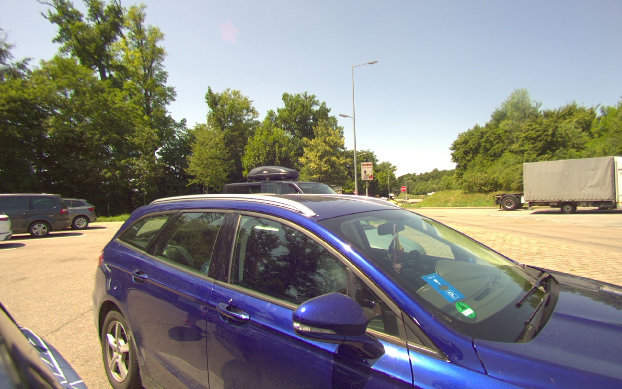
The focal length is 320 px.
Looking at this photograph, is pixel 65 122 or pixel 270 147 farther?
pixel 270 147

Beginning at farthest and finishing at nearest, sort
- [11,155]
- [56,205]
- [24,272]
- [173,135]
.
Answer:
[173,135], [11,155], [56,205], [24,272]

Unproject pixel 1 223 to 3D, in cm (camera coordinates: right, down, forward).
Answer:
(-939, 91, 998)

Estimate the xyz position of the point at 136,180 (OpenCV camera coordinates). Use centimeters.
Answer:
(-1505, -112, 2863)

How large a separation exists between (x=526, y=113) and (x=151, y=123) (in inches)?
1796

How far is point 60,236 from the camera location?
13.4 metres

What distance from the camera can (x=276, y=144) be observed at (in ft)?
118

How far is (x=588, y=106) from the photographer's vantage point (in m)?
43.1

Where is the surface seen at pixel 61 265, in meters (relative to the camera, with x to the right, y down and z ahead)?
(-5.53, 1.59, 7.28)

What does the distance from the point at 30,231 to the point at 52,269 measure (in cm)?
760

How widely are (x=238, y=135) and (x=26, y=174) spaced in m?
28.0

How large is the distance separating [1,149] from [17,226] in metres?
13.0

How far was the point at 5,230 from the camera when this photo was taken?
33.1 ft

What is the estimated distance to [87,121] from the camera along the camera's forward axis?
24908mm

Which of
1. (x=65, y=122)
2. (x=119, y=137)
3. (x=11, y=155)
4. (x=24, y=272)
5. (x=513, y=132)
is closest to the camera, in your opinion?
(x=24, y=272)

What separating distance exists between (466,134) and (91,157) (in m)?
48.8

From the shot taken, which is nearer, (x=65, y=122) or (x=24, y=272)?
(x=24, y=272)

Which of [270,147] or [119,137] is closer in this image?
[119,137]

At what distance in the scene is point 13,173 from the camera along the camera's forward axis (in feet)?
69.2

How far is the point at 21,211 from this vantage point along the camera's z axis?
40.3 ft

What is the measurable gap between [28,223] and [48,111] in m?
17.1

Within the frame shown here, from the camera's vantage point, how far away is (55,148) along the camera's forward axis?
2576cm

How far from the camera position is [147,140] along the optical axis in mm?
28569
